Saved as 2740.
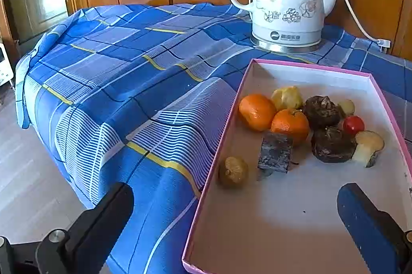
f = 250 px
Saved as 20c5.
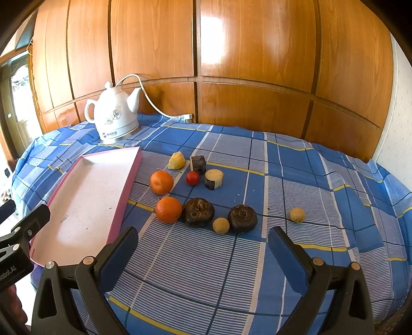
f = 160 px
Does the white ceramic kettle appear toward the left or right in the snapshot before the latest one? right
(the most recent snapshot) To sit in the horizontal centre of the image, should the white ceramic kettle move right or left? right
